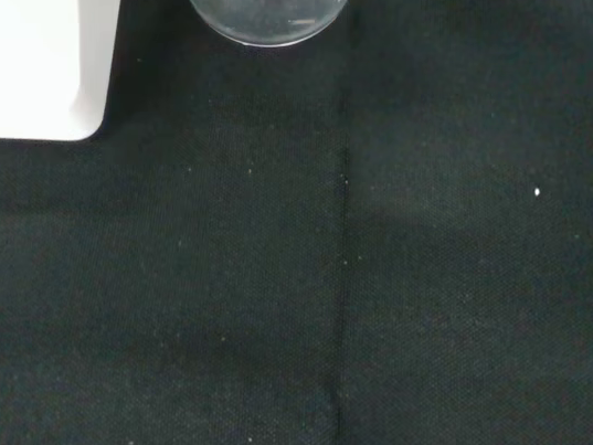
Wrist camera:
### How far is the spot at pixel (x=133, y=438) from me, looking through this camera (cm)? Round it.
15 cm

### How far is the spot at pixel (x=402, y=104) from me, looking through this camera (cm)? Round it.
18 cm

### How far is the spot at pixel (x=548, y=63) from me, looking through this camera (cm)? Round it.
19 cm

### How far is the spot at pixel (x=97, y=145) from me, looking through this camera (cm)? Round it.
18 cm

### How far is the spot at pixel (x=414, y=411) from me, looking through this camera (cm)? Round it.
16 cm

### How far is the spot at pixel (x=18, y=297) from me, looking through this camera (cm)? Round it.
16 cm

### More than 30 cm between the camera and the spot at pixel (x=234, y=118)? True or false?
False

